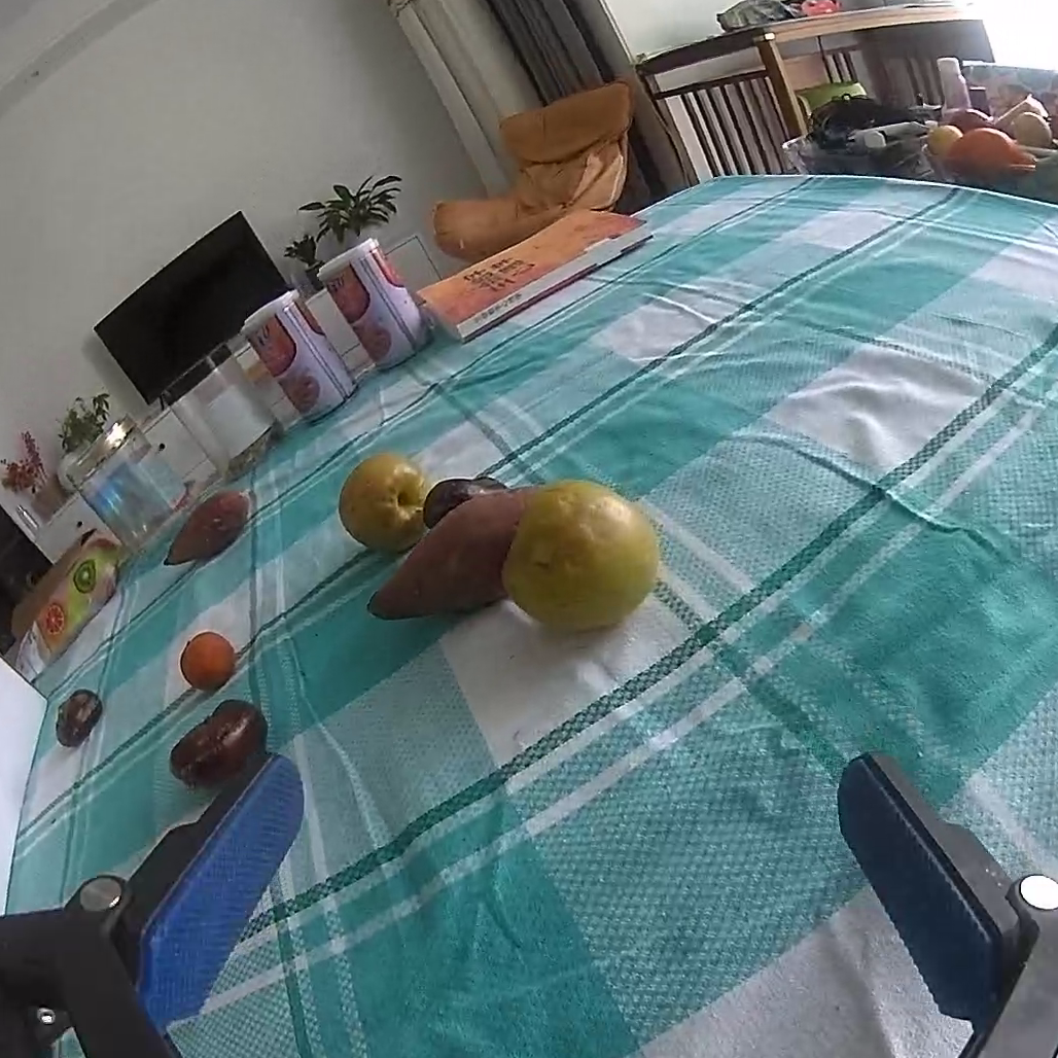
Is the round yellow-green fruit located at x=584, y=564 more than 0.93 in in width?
yes
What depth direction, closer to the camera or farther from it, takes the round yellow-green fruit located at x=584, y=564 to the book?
farther
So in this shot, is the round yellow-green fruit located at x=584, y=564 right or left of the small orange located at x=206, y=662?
right
